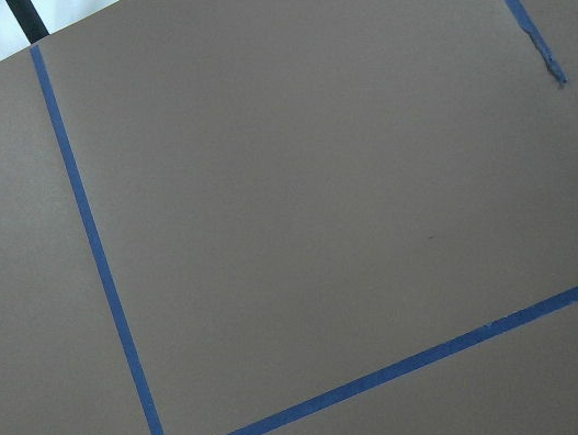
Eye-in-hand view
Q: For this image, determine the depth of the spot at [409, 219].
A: Roughly 39.9 centimeters from the viewpoint.
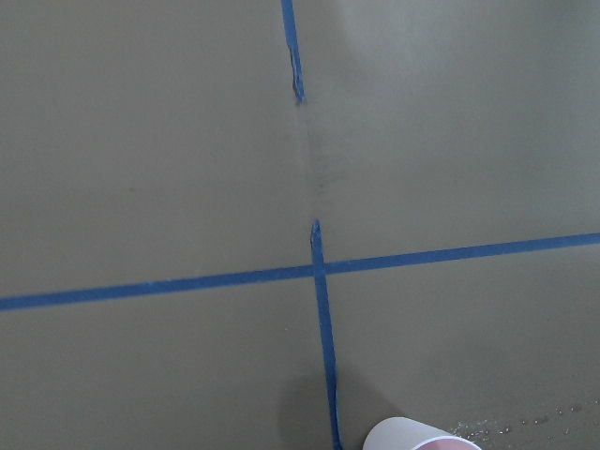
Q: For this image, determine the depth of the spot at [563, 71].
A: Roughly 43.1 centimeters from the viewpoint.
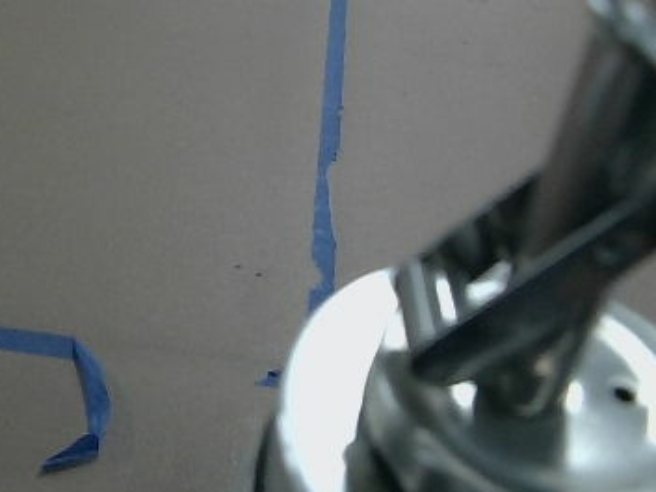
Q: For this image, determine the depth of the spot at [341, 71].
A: Roughly 46.5 centimeters from the viewpoint.
